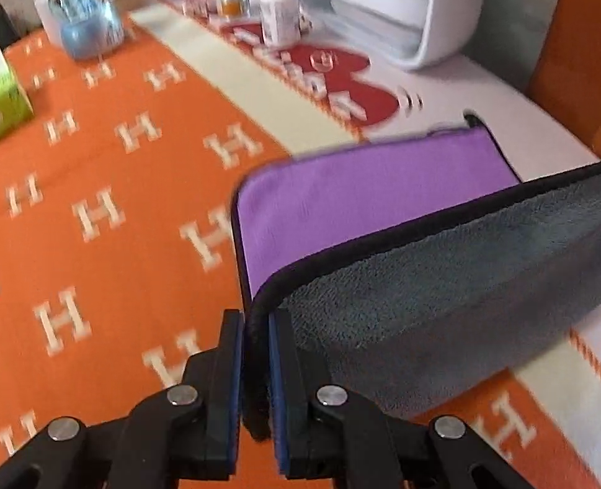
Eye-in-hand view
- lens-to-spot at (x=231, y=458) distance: 6.4 centimeters
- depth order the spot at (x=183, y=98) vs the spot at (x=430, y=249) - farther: The spot at (x=183, y=98)
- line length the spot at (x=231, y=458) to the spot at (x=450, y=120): 42.2 centimeters
